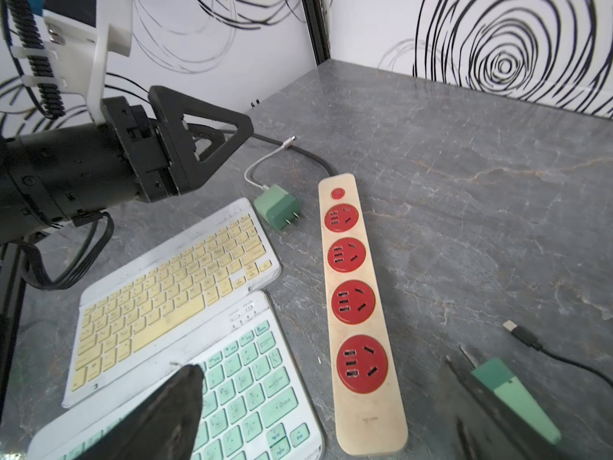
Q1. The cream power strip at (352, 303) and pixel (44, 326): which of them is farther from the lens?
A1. Pixel (44, 326)

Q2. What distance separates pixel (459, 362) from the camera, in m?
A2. 0.191m

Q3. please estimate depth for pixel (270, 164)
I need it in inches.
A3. 16.9in

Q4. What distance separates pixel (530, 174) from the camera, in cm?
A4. 26.8cm

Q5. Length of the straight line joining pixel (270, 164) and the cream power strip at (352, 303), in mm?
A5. 285mm

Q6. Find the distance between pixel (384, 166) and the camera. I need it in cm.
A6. 34.4cm

